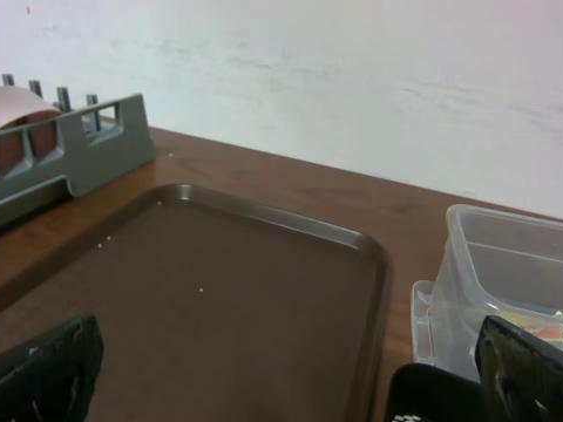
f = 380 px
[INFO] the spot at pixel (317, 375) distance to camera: 28.0 centimetres
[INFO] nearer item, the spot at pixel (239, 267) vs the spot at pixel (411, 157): the spot at pixel (239, 267)
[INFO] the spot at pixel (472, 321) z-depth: 23.9 centimetres
